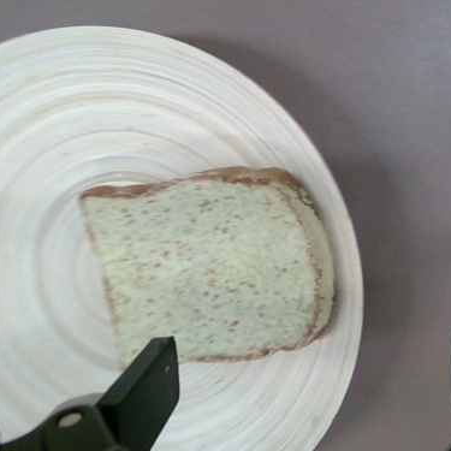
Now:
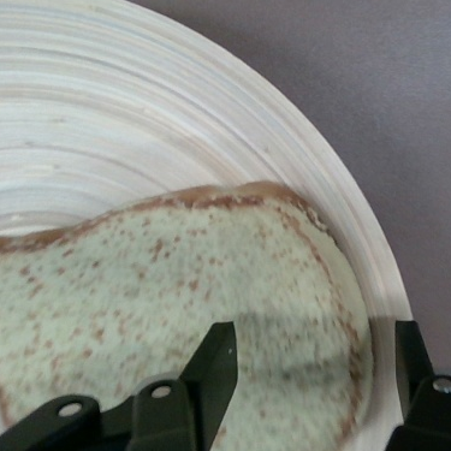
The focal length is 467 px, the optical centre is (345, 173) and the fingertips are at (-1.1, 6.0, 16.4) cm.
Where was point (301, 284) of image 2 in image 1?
[289, 237]
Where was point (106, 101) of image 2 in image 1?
[179, 106]
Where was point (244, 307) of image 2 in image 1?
[254, 247]
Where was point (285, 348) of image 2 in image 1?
[276, 275]
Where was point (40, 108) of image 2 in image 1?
[138, 107]
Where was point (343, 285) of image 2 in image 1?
[316, 240]
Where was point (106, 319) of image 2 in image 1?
[170, 245]
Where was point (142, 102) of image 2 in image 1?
[201, 109]
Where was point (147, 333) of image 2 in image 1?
[194, 257]
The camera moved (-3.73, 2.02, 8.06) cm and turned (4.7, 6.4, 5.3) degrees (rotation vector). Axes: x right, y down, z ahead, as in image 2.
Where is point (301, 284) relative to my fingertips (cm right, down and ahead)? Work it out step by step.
Match in image 1: (289, 237)
Lens distortion: small
Corrected for the turn = (289, 237) rotated by (-4.7, -6.4, -5.3) degrees = (242, 286)
Disparity in x = 242 - 301 = -59 px
Pixels from centre = 242 - 345 = -103 px
Depth = (focal length · move right - pixels from centre · move ahead) / disparity = (467 · (-3.73) - (-103) · 8.06) / (-59) = (-1741.91 - (-830.18)) / (-59) = -911.73 / (-59) = 15.5 cm
Right of the camera = (x - centre x) · depth / focal length = (301 - 345) · 15.5 / 467 = -1.5 cm
Down from the camera = (y - centre y) · depth / focal length = (284 - 173) · 15.5 / 467 = 3.7 cm
Offset = (right, down, depth) - fingertips = (-1.5, 3.7, 15.5) - (-1.1, 6.0, 16.4) = (-0.4, -2.3, -0.9) cm
Would closing now pinch that exact spot? no
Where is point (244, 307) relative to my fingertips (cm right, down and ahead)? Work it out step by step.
Match in image 1: (254, 247)
Lens distortion: small
Corrected for the turn = (254, 247) rotated by (-4.7, -6.4, -5.3) degrees = (206, 301)
Disparity in x = 206 - 244 = -38 px
Pixels from centre = 206 - 345 = -139 px
Depth = (focal length · move right - pixels from centre · move ahead) / disparity = (467 · (-3.73) - (-139) · 8.06) / (-38) = (-1741.91 - (-1120.34)) / (-38) = -621.57 / (-38) = 16.4 cm
Right of the camera = (x - centre x) · depth / focal length = (244 - 345) · 16.4 / 467 = -3.5 cm
Down from the camera = (y - centre y) · depth / focal length = (307 - 173) · 16.4 / 467 = 4.7 cm
Offset = (right, down, depth) - fingertips = (-3.5, 4.7, 16.4) - (-1.1, 6.0, 16.4) = (-2.4, -1.3, 0.0) cm
Would closing now pinch that exact spot? maybe
